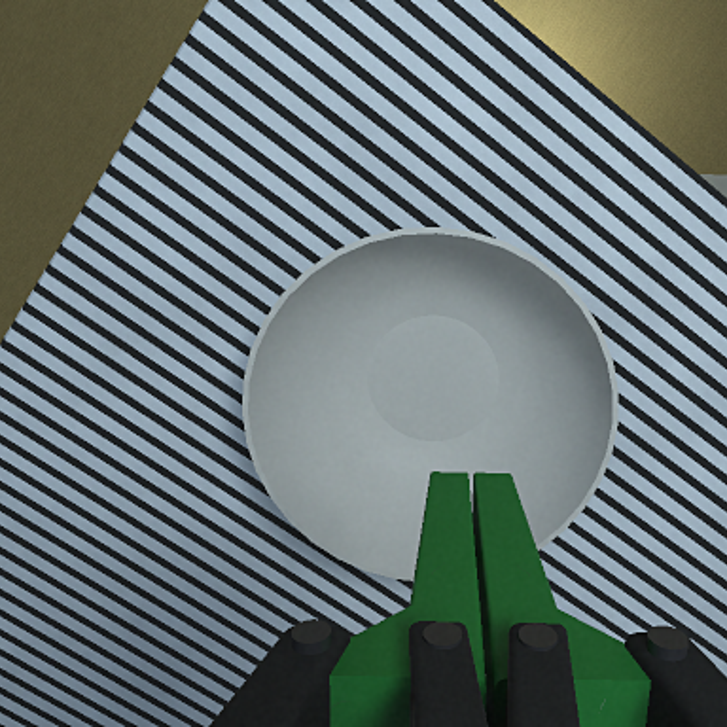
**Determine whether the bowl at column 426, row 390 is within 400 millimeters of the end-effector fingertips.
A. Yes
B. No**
A

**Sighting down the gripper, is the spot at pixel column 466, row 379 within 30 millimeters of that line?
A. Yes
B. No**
B

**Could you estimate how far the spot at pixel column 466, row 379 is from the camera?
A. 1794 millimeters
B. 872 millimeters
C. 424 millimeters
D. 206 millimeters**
C

